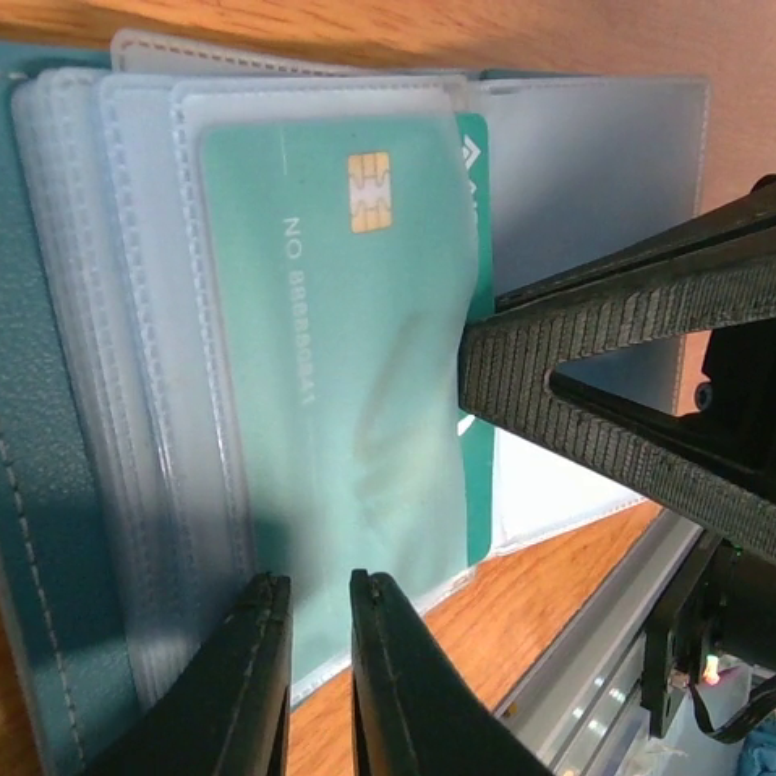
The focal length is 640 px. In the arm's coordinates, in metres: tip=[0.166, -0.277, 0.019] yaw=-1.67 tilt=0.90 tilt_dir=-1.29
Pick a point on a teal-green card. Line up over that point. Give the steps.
Teal-green card: at (345, 225)
Going straight down, the gripper lands at: (305, 601)
Error right in the picture ≈ 0.004 m
Error up in the picture ≈ 0.057 m
Picture right, in the arm's axes = (cos(yaw), sin(yaw)) = (cos(-1.67), sin(-1.67)) = (-0.099, -0.995)
Picture up, in the arm's axes = (-sin(yaw), cos(yaw)) = (0.995, -0.099)
Move = error right * picture right + error up * picture up = 0.004 * (-0.099, -0.995) + 0.057 * (0.995, -0.099) = (0.056, -0.010) m
Goal = tip + move = (0.166, -0.277) + (0.056, -0.010) = (0.222, -0.287) m
Distance to move = sqrt(0.056^2 + (-0.010)^2) = 0.057 m
Already lined up (within 0.02 m)? 0.057 >= 0.02, so no
